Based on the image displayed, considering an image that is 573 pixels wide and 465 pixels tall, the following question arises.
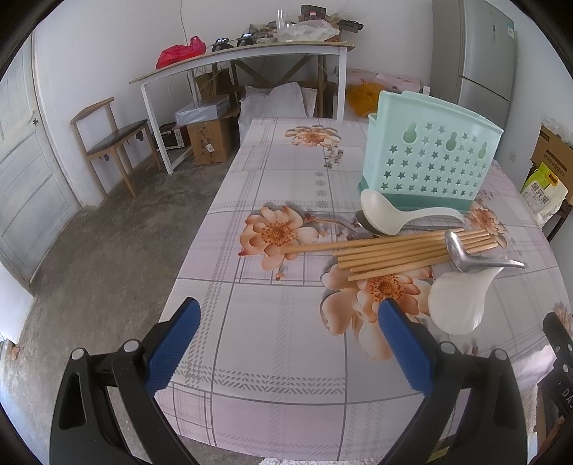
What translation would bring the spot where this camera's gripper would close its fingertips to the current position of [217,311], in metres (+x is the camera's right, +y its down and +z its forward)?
(-0.060, 0.027, 0.049)

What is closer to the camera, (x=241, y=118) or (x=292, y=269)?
(x=292, y=269)

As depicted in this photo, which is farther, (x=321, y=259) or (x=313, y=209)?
(x=313, y=209)

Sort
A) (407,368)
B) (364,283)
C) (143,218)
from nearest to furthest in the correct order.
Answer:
(407,368) → (364,283) → (143,218)

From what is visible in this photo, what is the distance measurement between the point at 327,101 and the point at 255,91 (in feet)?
1.890

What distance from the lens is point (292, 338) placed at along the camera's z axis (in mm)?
161

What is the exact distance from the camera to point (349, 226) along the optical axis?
247 millimetres

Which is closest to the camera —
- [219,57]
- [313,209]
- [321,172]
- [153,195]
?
[313,209]

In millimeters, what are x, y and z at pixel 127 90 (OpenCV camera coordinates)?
(-1358, -1276, 1160)

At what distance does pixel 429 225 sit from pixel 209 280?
269 millimetres

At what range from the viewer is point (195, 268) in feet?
0.696

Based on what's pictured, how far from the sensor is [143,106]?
4.620 ft

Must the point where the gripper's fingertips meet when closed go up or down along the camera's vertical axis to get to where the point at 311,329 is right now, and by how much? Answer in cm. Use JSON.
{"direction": "down", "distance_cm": 3.7}

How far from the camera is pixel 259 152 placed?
0.385m

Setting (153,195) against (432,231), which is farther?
(153,195)

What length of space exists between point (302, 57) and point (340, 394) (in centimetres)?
202.6

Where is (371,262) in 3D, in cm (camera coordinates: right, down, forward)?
(8.3, 2.2, 20.5)

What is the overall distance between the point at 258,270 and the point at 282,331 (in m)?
0.066

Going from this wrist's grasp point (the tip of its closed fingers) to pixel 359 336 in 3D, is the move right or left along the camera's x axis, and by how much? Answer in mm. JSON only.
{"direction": "right", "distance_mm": 59}

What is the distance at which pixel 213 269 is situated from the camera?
21.2cm

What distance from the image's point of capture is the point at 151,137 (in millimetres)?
1259

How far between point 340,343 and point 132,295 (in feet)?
3.014

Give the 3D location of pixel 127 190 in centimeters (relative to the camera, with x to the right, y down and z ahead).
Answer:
(-119.1, -37.7, 129.7)

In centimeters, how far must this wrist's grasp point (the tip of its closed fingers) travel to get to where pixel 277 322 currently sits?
5.3

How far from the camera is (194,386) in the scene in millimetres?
133

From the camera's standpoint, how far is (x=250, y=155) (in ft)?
1.257

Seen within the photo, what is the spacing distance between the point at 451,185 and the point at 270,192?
252 mm
